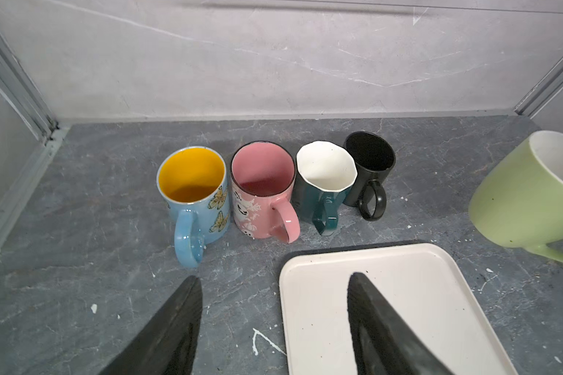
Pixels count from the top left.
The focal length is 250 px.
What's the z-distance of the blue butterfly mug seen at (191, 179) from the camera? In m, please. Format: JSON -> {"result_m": 0.362}
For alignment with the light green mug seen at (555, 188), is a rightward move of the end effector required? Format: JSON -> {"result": true}
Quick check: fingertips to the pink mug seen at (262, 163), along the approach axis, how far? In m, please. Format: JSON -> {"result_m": 0.256}
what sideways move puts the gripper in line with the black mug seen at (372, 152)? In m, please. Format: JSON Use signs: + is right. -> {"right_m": 0.170}
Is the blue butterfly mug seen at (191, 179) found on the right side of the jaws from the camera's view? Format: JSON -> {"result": false}
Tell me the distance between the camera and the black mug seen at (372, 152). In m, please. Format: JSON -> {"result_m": 0.422}
